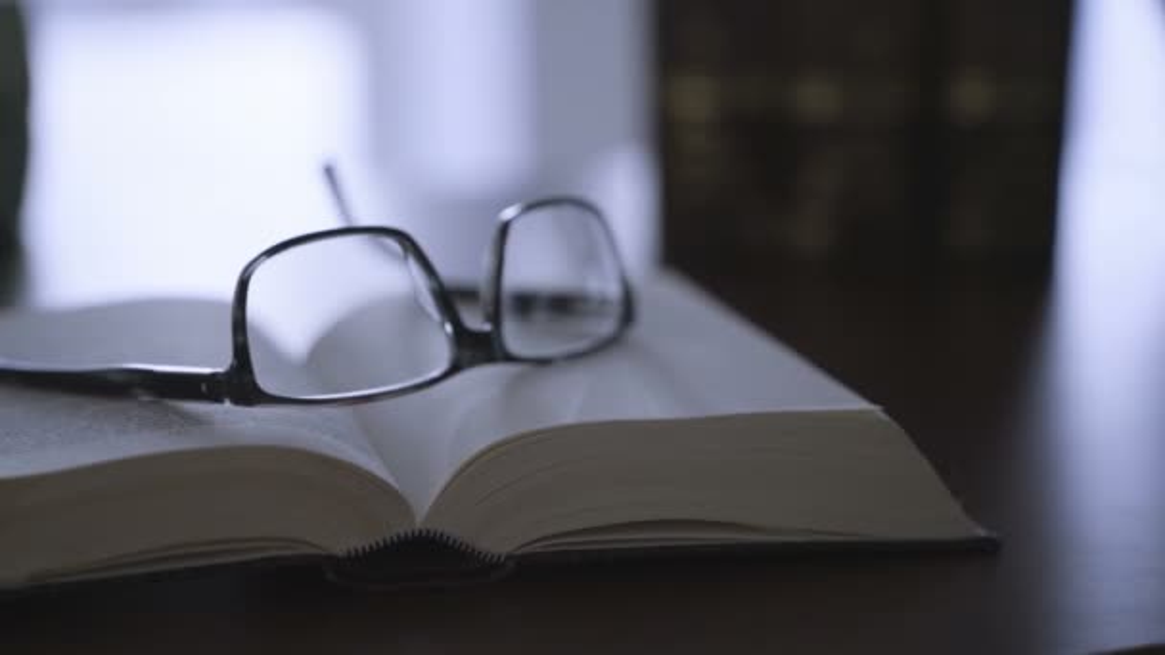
Question: what is distance of the spot at (782,562) to the camera
Answer: 17.7 in or so.

Question: Could you tell me how far apart the spot at (196,391) and the book spine at (416,562) really are?
Answer: 3.0 in or so.

Question: Camera-to-spot at (489,458) range?
Answer: 17.2 in from the camera.

Question: Where along the depth axis is the book spine at (416,562), counting from the camera?
Answer: Close to 17.4 in.

Question: What distance separates the spot at (489,458) from the spot at (730,462)?
Answer: They're about 2.4 in apart.

